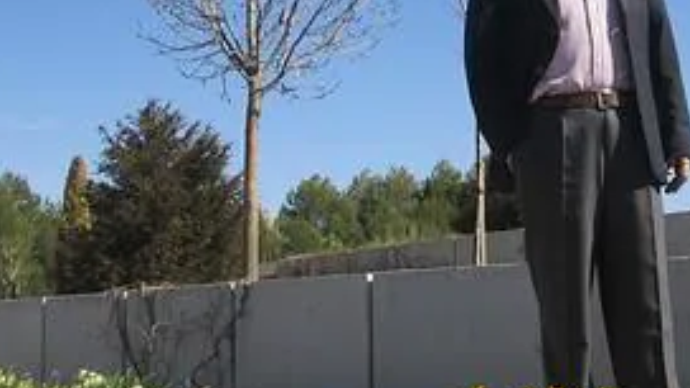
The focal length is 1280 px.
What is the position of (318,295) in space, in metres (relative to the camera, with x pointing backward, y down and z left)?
(-12.71, 1.00, 0.26)

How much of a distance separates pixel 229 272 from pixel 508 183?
26648mm

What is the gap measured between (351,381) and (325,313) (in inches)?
30.9

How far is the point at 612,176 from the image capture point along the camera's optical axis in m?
4.44

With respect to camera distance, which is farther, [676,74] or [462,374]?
[462,374]

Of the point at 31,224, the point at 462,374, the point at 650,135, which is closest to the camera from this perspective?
the point at 650,135

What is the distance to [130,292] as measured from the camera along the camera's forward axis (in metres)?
15.9

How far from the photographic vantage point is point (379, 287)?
39.3 ft

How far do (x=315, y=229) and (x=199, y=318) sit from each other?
5159cm

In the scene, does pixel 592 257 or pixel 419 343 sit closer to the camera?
pixel 592 257

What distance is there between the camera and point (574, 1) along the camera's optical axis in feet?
15.0

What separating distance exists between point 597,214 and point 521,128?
1.34 ft

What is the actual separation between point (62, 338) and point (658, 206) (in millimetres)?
13156

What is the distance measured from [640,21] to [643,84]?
259 mm

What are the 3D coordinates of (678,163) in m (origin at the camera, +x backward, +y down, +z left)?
(-4.58, -0.11, -1.21)

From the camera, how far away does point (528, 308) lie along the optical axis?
10.5 m

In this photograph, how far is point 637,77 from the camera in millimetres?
4529

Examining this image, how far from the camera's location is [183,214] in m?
30.4

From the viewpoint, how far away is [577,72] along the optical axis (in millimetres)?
4508

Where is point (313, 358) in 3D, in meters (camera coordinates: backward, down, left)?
(-12.68, 1.62, 0.31)

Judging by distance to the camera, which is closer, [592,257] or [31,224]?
[592,257]

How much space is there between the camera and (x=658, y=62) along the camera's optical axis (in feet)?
15.3

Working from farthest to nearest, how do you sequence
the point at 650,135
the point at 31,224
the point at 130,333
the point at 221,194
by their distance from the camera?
1. the point at 31,224
2. the point at 221,194
3. the point at 130,333
4. the point at 650,135
